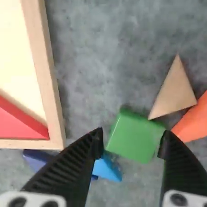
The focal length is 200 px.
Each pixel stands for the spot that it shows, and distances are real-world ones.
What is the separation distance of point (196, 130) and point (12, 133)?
0.134 metres

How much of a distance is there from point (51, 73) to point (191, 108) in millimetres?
96

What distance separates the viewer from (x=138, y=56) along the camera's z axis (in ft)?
0.403

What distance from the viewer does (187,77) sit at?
121 mm

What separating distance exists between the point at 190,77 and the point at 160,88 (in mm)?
20

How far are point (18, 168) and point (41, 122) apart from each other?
0.062 metres

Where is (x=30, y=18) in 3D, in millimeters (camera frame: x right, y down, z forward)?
(-40, -47, 110)

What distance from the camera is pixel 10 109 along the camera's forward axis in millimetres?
143

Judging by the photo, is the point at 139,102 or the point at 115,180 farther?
the point at 115,180

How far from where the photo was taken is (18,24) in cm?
11.8

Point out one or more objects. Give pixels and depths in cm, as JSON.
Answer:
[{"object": "tray", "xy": [48, 77], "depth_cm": 12.7}, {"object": "green square", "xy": [135, 135], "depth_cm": 14.2}]

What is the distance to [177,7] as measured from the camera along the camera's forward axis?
10.7 cm

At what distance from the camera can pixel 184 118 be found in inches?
5.28

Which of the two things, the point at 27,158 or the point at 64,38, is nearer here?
the point at 64,38

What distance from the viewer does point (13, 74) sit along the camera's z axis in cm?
13.4

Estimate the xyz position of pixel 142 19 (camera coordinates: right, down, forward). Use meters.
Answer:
(0.023, -0.048, 0.112)

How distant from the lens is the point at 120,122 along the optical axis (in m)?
0.138

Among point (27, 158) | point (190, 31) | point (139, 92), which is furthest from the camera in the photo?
point (27, 158)
